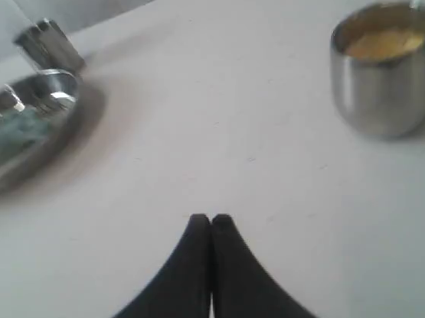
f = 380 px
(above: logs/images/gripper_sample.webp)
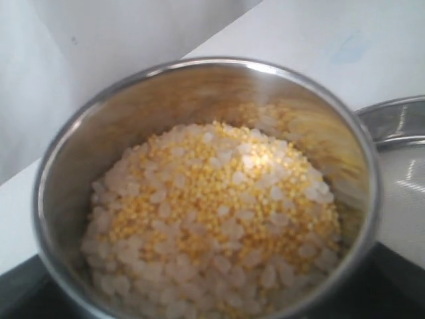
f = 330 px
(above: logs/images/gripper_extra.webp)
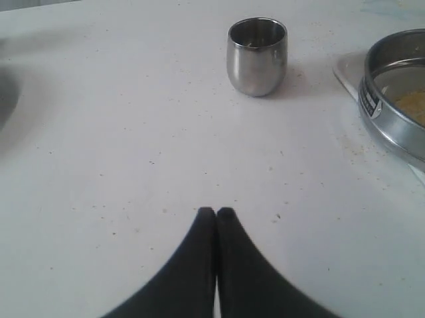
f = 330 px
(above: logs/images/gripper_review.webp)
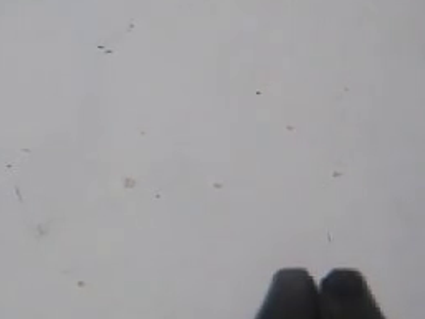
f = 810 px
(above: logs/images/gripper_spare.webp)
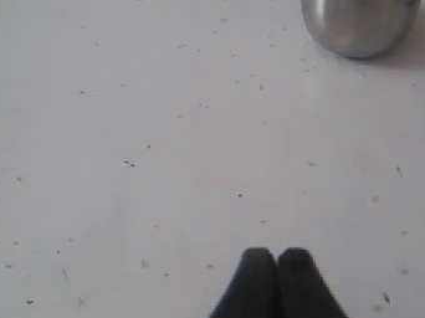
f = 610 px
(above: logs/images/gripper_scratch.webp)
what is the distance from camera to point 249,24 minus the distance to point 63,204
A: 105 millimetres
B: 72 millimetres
A: 105 millimetres
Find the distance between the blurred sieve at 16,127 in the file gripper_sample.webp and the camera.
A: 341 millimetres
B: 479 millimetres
B: 479 millimetres
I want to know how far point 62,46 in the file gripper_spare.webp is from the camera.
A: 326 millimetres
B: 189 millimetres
A: 326 millimetres
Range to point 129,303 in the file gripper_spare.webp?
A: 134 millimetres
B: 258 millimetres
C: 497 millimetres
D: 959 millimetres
B: 258 millimetres
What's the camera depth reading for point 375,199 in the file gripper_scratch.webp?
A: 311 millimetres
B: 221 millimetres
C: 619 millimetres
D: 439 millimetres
A: 311 millimetres
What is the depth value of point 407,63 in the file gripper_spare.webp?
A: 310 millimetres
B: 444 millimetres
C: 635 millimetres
A: 310 millimetres
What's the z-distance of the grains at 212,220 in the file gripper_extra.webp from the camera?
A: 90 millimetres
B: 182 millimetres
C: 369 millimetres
A: 90 millimetres
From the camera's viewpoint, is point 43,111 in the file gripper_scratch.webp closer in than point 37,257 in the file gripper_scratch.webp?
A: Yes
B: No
B: No
